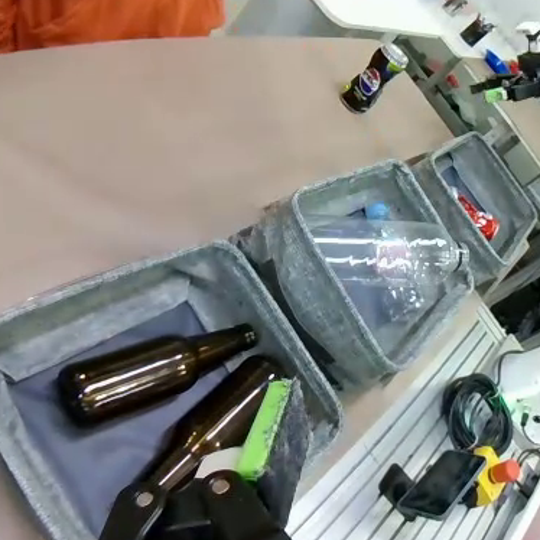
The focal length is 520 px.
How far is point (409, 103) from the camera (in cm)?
116.8
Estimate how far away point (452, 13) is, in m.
2.02
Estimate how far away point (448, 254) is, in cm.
75.7
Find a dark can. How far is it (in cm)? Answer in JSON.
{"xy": [360, 94], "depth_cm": 91.8}
